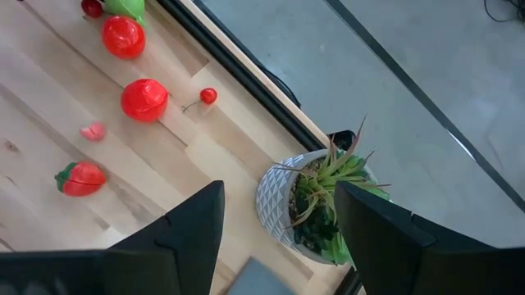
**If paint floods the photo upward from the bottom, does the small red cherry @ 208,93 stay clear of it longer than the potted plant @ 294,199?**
yes

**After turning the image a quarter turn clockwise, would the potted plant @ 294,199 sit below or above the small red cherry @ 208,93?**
below

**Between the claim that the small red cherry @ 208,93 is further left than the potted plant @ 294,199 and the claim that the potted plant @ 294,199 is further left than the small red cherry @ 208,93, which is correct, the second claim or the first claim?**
the first claim

